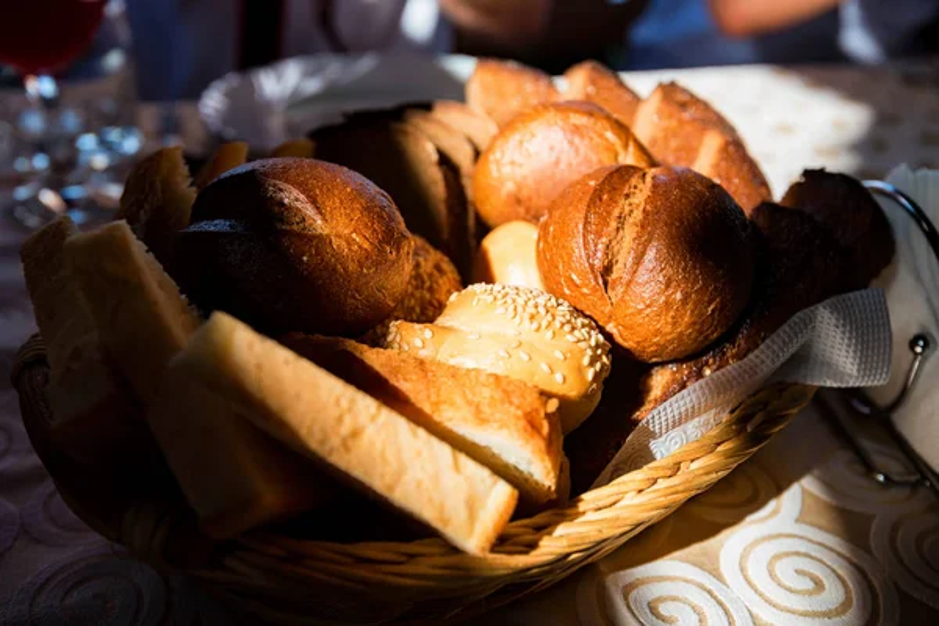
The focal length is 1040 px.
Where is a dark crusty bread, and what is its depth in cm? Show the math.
Pixel: (457, 407)
Edge pixels: (291, 335), (557, 460)
Apparent span = √((557 - 291)² + (460 - 335)²) = 294 px
Real span ≈ 9.2 cm
Depth = focal length × real span / apparent span = 1040 × 9.2 / 294 = 32.5 cm
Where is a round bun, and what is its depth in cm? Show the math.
Pixel: (296, 249)
Edge pixels: (180, 237), (412, 259)
Apparent span = √((412 - 180)² + (259 - 237)²) = 233 px
Real span ≈ 8.1 cm
Depth = focal length × real span / apparent span = 1040 × 8.1 / 233 = 36.2 cm
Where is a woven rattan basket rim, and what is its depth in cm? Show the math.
Pixel: (532, 531)
Edge pixels: (94, 525), (783, 424)
Apparent span = √((783 - 94)² + (525 - 424)²) = 696 px
Real span ≈ 21.4 cm
Depth = focal length × real span / apparent span = 1040 × 21.4 / 696 = 32.0 cm
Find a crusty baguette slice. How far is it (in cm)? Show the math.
Pixel: (351, 434)
Edge pixels: (194, 337), (504, 525)
Apparent span = √((504 - 194)² + (525 - 337)²) = 363 px
Real span ≈ 10.3 cm
Depth = focal length × real span / apparent span = 1040 × 10.3 / 363 = 29.5 cm
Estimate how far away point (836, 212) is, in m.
0.43
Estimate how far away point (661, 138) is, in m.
0.48
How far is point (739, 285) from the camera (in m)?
0.39
